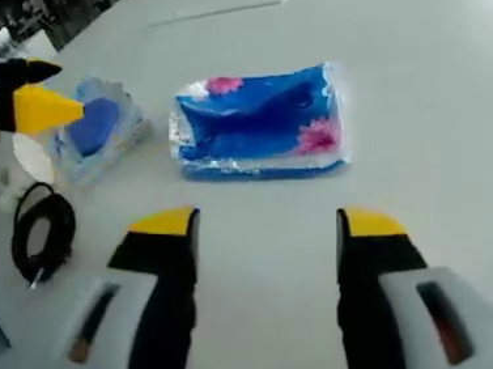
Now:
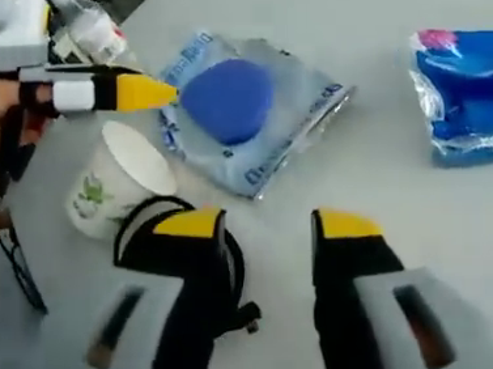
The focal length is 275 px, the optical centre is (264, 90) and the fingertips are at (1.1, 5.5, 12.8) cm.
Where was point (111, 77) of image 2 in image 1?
[9, 93]
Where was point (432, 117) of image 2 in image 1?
[179, 143]
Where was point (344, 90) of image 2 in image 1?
[142, 123]
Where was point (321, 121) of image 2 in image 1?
[124, 143]
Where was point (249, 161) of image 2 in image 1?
[85, 166]
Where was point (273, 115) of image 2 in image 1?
[111, 137]
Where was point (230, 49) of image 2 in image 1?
[103, 89]
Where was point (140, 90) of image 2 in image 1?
[37, 111]
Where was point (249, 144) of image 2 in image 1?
[92, 156]
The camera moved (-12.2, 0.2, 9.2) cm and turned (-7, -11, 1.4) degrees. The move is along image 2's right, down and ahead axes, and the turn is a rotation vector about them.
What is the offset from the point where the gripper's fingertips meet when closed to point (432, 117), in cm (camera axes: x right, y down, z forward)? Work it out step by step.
Match in image 1: (179, 143)
Lens distortion: too large to triangulate
Depth: about 13.4 cm
Right of the camera: about 9.5 cm
Down from the camera: about 1.5 cm
From the fingertips = (right, down, depth) - fingertips = (9.5, 1.5, 13.4) - (1.1, 5.5, 12.8) = (8.4, -4.0, 0.6) cm
Between the fingers? no
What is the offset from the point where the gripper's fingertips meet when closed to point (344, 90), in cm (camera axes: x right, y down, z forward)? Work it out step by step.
Match in image 1: (142, 123)
Lens distortion: too large to triangulate
Depth: about 18.5 cm
Right of the camera: about 5.6 cm
Down from the camera: about 0.0 cm
From the fingertips = (right, down, depth) - fingertips = (5.6, 0.0, 18.5) - (1.1, 5.5, 12.8) = (4.5, -5.5, 5.7) cm
Between the fingers? no
